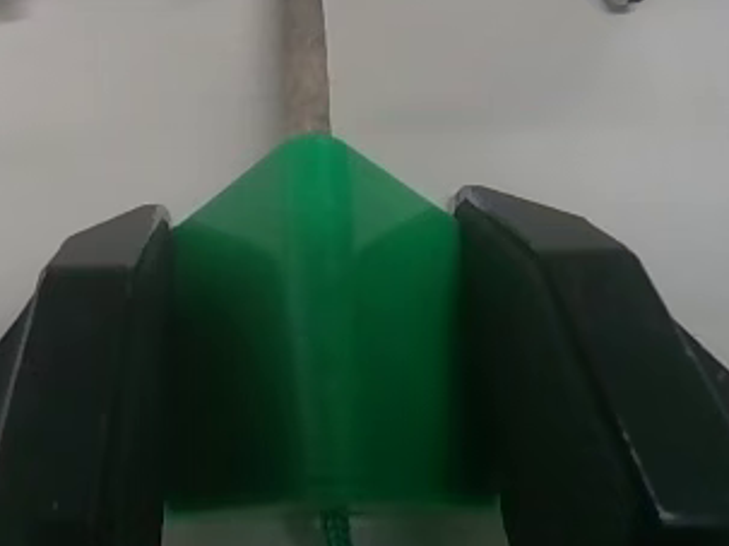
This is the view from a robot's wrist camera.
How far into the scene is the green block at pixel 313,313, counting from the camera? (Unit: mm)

Depth: 76mm.

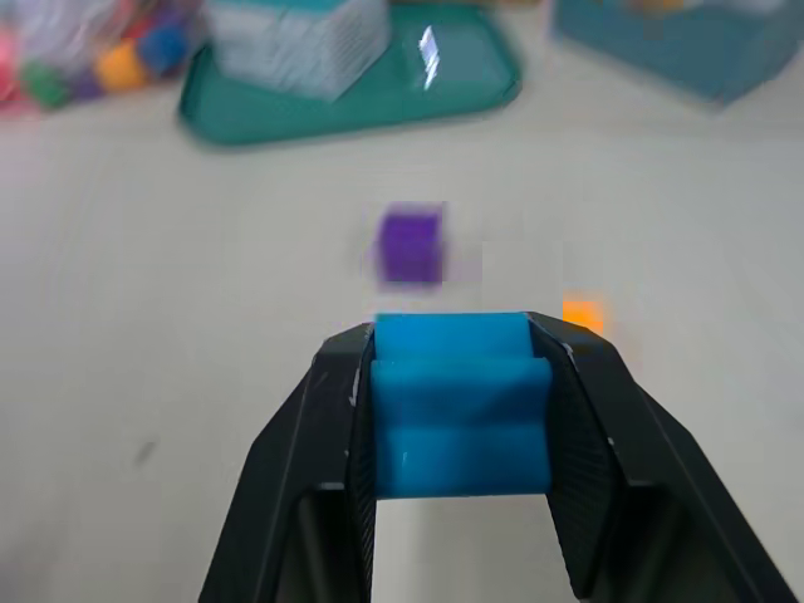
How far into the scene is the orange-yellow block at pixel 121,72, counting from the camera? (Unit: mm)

Depth: 419mm.

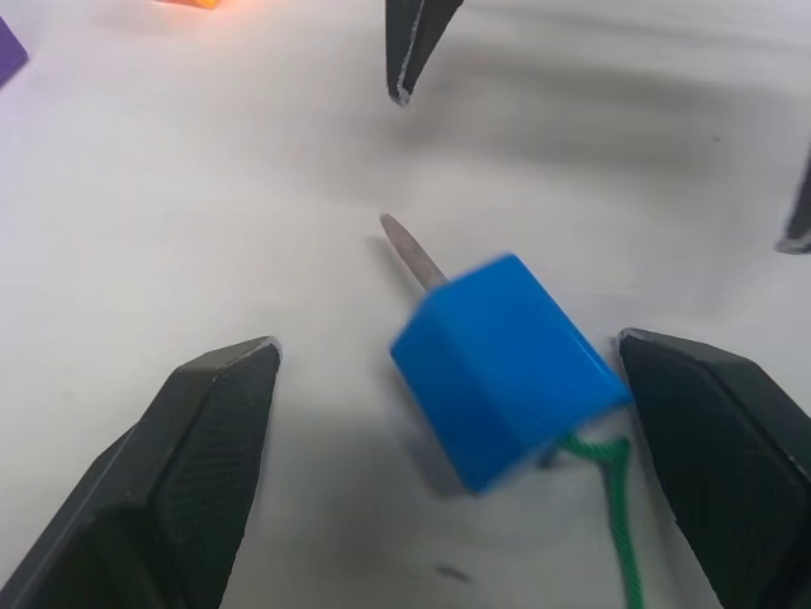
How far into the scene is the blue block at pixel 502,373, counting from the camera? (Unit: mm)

Depth: 79mm.

